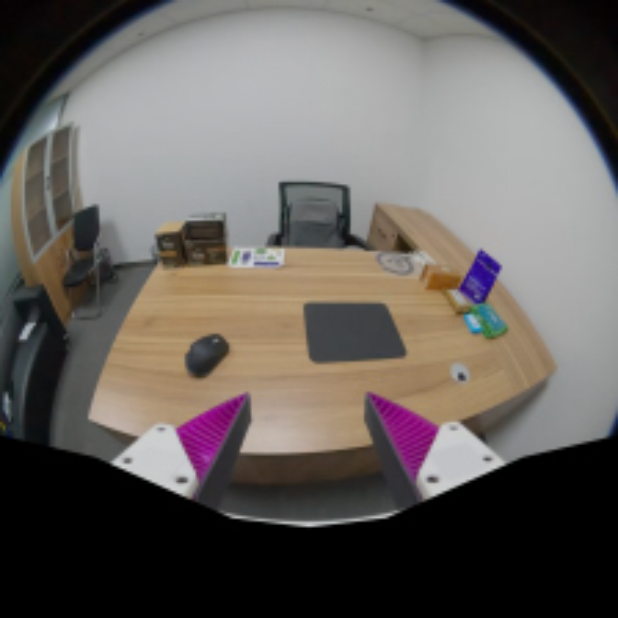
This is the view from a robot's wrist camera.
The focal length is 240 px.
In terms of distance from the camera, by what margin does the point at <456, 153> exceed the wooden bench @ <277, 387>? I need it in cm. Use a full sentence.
Relative to the camera, the point at <456, 153> is deeper than the wooden bench @ <277, 387> by 67.2 centimeters.
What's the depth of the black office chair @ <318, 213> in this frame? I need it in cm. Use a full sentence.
From where the picture was taken, the black office chair @ <318, 213> is about 124.3 centimeters away.
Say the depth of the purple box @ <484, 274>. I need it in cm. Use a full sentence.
Looking through the camera, the purple box @ <484, 274> is about 74.0 centimeters away.
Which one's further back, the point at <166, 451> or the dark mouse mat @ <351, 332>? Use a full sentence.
Between the point at <166, 451> and the dark mouse mat @ <351, 332>, the object deeper in the scene is the dark mouse mat @ <351, 332>.
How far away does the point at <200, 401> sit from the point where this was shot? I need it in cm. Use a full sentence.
The distance from the camera to the point at <200, 401> comes out to 43.7 centimeters.
